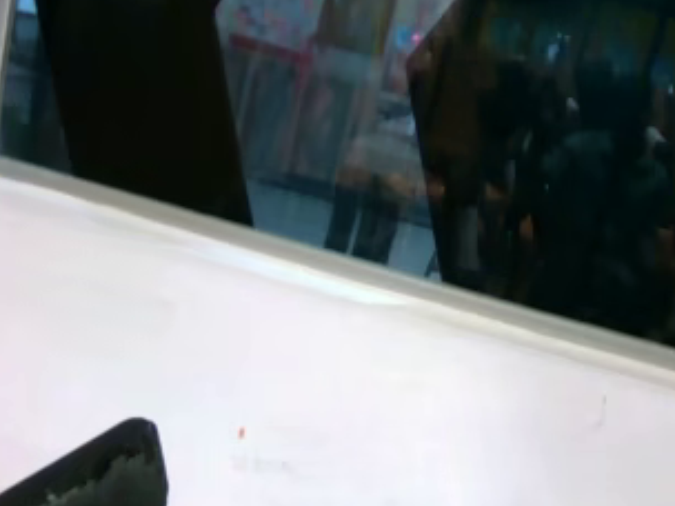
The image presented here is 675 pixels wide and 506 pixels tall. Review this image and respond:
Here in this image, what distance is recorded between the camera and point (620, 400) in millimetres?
711

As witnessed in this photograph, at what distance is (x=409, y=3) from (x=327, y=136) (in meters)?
0.158

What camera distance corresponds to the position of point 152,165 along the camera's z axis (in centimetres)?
79.5

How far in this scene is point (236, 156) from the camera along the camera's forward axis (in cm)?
77.2

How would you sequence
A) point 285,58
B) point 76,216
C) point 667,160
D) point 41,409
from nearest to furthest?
1. point 667,160
2. point 285,58
3. point 76,216
4. point 41,409

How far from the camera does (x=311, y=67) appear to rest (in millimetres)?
732

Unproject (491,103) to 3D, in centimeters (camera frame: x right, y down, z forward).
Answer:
(15.5, -15.0, 70.1)

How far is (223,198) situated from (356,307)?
0.602ft

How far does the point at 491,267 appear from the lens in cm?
74.3

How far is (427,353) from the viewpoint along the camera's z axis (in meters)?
0.744

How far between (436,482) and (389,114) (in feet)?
1.286

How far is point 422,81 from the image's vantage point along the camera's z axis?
0.710 meters

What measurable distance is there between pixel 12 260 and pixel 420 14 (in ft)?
1.642

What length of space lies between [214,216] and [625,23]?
465 millimetres

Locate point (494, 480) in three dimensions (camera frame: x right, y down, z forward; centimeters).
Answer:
(16.7, 24.0, 76.3)

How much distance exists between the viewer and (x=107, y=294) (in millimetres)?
806

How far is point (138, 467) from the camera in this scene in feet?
0.315

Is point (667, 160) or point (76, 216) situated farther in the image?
point (76, 216)

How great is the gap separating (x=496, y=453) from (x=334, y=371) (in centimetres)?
19.0

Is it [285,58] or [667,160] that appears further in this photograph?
[285,58]

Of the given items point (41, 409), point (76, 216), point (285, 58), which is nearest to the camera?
point (285, 58)

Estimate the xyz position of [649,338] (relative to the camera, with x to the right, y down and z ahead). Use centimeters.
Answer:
(32.8, 9.1, 72.5)
